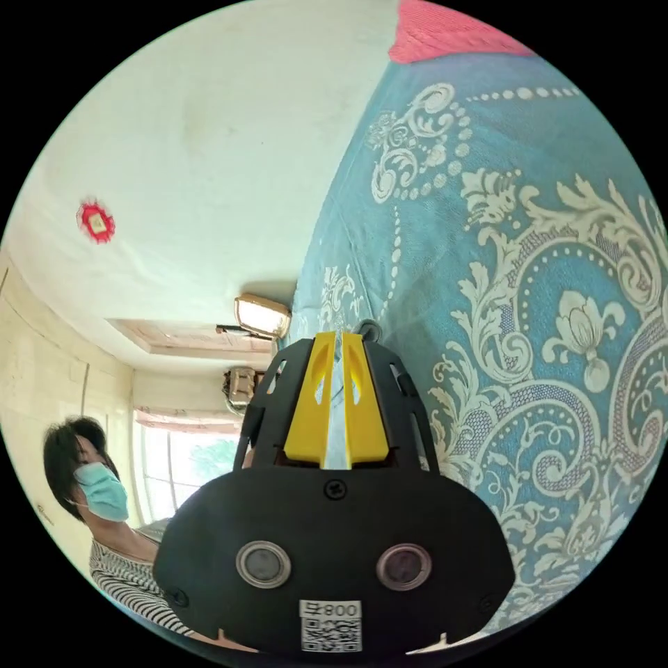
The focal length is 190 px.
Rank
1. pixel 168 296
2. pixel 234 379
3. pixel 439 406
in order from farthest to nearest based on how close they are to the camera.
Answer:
pixel 234 379 → pixel 168 296 → pixel 439 406

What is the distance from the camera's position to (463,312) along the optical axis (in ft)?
0.55

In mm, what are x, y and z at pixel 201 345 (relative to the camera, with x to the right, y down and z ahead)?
(-1803, 82, 2228)

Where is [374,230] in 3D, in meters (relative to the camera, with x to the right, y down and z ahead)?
(0.072, -0.210, 0.338)

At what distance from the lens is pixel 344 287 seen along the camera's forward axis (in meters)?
0.47

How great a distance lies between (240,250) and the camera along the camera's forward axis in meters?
0.86

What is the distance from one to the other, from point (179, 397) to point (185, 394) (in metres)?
0.14

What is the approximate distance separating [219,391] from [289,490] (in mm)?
3997

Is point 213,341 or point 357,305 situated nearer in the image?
point 357,305

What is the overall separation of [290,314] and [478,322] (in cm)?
121.2

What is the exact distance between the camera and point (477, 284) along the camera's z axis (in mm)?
149

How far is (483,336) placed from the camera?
0.14 meters

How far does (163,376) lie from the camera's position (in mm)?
2877

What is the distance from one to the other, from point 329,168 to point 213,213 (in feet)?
1.70

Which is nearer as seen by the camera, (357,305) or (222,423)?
(357,305)

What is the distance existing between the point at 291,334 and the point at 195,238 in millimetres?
795

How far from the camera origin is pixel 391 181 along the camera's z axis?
274 millimetres

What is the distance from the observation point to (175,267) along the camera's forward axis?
33.63 inches

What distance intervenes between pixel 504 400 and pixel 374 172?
18.25 inches

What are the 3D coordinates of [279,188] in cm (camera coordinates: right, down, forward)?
(-22.0, -57.6, 59.7)

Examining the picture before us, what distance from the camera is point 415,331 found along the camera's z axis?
0.765 ft

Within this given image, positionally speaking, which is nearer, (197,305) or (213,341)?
(197,305)

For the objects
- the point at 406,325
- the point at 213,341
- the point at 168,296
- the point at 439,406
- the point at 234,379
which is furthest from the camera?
the point at 234,379
